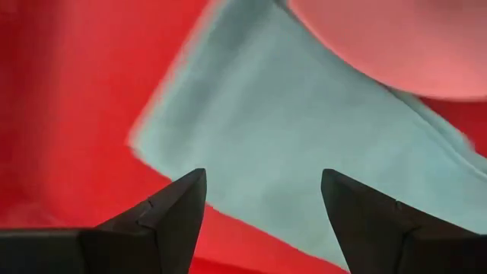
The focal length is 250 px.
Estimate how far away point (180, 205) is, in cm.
7.5
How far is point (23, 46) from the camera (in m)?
0.132
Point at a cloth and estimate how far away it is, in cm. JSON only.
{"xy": [269, 114], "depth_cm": 13.9}
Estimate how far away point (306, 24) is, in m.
0.121
